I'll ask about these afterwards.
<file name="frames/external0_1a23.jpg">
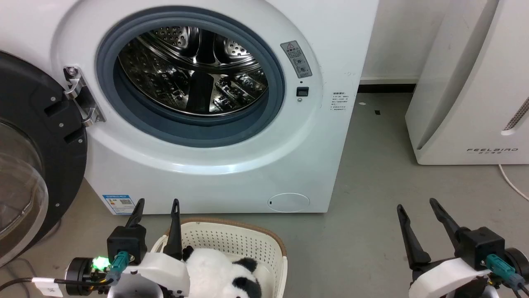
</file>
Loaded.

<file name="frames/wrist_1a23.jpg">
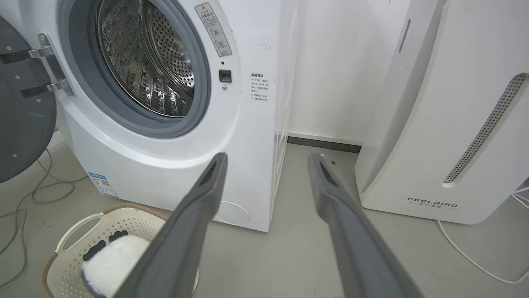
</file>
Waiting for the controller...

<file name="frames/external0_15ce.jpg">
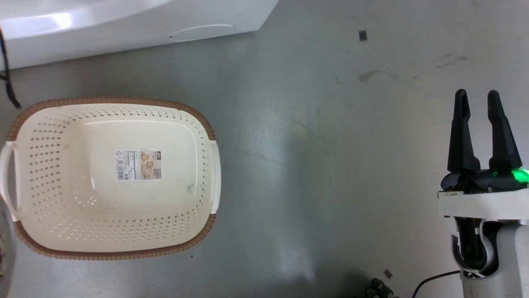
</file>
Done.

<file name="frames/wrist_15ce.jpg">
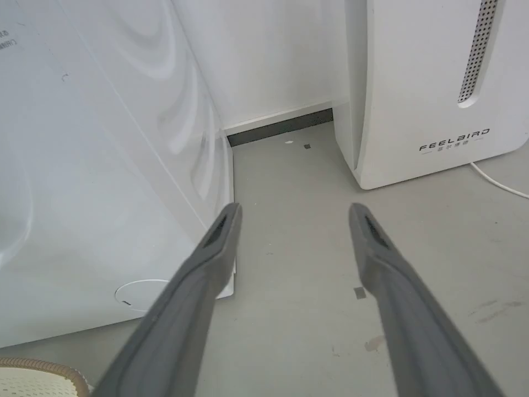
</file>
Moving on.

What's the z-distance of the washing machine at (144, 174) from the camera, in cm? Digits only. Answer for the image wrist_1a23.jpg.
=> 56.8
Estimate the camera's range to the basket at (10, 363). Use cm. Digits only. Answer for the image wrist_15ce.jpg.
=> 36.2
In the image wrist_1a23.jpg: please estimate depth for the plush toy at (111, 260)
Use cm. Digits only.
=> 43.8
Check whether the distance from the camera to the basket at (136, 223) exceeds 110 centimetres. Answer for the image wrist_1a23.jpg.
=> no
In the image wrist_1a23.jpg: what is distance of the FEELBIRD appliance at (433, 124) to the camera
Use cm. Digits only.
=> 46.4
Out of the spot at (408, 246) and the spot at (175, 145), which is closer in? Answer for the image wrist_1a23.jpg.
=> spot at (175, 145)
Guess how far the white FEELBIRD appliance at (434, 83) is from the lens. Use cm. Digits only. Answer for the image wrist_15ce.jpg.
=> 40.2
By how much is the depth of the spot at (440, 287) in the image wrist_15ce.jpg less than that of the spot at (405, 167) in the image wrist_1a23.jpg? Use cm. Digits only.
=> 13.4
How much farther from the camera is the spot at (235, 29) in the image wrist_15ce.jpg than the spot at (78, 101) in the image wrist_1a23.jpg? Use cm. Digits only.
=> 15.8
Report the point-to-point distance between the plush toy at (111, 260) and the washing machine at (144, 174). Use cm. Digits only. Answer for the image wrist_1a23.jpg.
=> 22.0
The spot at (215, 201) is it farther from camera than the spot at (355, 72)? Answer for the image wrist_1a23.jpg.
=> no
